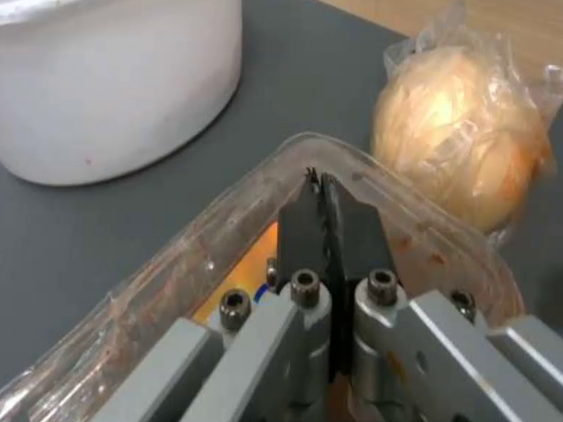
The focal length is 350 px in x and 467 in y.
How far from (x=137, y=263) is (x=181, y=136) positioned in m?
0.073

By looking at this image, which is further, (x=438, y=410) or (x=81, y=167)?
(x=81, y=167)

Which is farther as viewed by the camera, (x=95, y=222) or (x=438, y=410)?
(x=95, y=222)

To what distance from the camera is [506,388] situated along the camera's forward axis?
0.061m

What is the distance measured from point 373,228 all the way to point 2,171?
24.6 centimetres

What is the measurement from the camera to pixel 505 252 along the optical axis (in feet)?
0.520

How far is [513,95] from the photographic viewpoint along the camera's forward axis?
0.455ft

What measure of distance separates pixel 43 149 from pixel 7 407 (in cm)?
10.7

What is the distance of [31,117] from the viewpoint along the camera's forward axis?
7.38 inches

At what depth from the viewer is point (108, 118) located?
0.654ft

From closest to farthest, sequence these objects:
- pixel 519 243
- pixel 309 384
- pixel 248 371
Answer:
pixel 248 371 → pixel 309 384 → pixel 519 243

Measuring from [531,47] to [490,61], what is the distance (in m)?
0.172

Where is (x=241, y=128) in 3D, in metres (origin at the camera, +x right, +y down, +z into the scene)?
(-0.027, -0.042, 0.237)

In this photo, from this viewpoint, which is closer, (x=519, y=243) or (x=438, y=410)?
(x=438, y=410)

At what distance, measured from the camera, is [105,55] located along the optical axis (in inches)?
7.15

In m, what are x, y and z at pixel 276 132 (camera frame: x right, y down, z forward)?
(-0.003, -0.039, 0.229)

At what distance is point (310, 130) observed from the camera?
22.7 centimetres

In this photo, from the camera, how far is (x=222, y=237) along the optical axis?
17.3 centimetres

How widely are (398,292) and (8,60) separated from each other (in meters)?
0.189

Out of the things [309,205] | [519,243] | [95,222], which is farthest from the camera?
[95,222]

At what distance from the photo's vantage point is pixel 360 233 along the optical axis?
11.0cm

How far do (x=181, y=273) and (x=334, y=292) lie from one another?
88 mm

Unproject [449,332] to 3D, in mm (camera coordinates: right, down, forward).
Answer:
(35, 19, 72)
